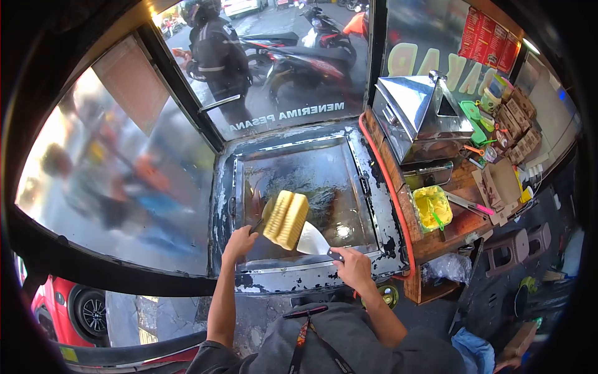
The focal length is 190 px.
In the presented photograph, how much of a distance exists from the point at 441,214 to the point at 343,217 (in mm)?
363

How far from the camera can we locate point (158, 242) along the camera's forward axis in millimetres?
939

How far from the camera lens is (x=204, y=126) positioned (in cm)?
72.0

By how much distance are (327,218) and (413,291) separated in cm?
50.7

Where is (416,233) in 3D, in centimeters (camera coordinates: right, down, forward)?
(37.3, 16.0, 50.2)

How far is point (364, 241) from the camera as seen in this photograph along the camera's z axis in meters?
0.61

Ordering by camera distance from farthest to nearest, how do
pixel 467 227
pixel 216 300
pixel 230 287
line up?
pixel 467 227 → pixel 230 287 → pixel 216 300

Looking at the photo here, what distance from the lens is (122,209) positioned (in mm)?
884

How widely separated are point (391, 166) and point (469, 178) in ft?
1.56

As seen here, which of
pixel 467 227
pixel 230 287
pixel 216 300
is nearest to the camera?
pixel 216 300

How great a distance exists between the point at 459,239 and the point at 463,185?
260mm

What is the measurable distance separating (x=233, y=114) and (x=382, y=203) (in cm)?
94.9

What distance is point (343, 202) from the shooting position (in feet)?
2.31

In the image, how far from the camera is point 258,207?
2.449 feet

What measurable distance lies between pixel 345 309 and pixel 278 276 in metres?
0.26

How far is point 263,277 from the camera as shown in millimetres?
591

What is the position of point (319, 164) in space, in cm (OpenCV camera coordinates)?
(9.3, -7.2, 80.1)

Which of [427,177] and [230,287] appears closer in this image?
[230,287]

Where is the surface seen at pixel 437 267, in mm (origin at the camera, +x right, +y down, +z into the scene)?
(612, 372, 606)

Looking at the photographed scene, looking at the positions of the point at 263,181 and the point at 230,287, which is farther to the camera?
the point at 263,181

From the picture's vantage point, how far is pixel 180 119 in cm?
111.7

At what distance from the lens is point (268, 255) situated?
64.6cm

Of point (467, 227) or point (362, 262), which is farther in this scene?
point (467, 227)
